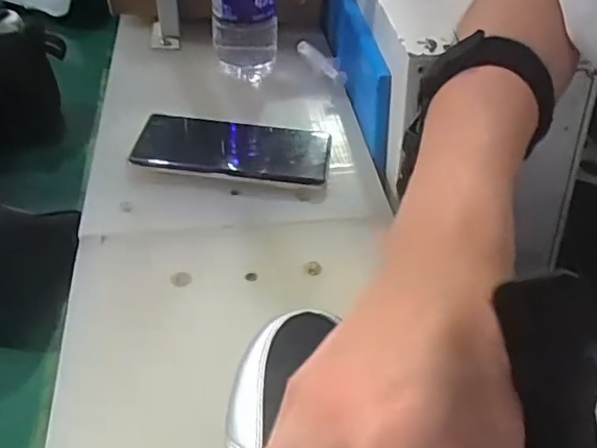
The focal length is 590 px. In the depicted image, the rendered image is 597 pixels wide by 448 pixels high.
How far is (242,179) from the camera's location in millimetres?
475

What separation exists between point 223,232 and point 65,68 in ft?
1.534

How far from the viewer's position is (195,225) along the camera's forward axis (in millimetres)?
453

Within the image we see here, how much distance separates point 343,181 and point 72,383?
256mm

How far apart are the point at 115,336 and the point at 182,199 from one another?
5.39 inches

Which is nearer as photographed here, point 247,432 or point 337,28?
point 247,432

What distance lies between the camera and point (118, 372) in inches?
13.74

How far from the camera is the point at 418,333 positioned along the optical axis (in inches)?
7.66

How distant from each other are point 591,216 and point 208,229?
0.409 metres

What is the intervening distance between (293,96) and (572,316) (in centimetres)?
36.0

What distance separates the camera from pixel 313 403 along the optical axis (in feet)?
0.657

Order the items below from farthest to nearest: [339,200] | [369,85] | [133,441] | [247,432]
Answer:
[369,85] > [339,200] > [133,441] > [247,432]

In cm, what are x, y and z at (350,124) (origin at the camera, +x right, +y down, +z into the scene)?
(5.0, -9.5, 56.3)

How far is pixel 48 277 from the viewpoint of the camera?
0.416 m

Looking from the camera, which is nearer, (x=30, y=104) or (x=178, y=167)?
(x=178, y=167)

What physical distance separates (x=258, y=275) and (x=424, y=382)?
0.789 ft

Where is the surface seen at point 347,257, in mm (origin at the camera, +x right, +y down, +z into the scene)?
(35, 24, 423)

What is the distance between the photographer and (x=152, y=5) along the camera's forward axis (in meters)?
0.689

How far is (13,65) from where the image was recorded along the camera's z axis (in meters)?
0.554

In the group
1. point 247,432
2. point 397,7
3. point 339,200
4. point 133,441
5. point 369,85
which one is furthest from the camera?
point 369,85

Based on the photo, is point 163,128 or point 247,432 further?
point 163,128

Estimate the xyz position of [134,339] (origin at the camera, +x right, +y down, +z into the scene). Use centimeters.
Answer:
(-10.2, 7.2, 36.7)

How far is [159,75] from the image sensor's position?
1.979 ft
